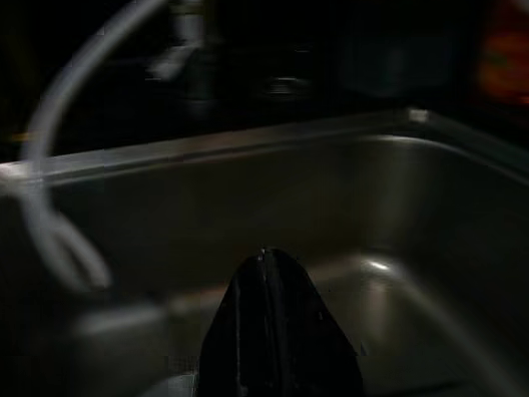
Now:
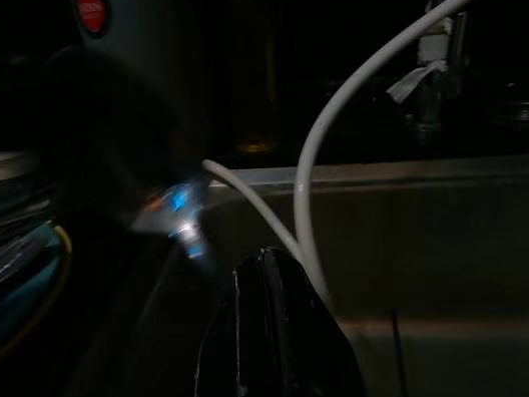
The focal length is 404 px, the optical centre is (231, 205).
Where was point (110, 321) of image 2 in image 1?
out of view
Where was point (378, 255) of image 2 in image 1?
[168, 234]
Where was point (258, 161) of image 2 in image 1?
[24, 152]
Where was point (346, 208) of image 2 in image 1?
[127, 191]
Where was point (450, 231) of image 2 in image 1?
[229, 201]
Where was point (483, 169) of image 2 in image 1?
[249, 141]
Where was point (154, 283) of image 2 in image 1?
out of view
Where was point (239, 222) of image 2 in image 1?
[6, 221]
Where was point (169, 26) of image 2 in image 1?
out of view
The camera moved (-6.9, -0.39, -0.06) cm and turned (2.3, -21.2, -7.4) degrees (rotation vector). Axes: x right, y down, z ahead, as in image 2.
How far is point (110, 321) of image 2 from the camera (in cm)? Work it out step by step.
Same point in image 1: out of view, so can't triangulate
Depth by eye ≈ 24.2 cm
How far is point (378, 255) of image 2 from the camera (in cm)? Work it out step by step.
Same point in image 1: (168, 234)
Lens distortion: small
With the camera's turn undone = (168, 234) rotated by (-2.3, 21.2, 7.4) degrees = (315, 252)
Disparity in x = 315 − 378 = -63 px
Pixels from centre = 315 − 231 = 84 px
Depth = (focal length × move right − pixels from centre × move ahead) ÷ disparity = (404 × (-6.9) − 84 × (-0.06)) ÷ (-63) = (-2787.6 − (-5.04)) ÷ (-63) = -2782.56 ÷ (-63) = 44.2 cm
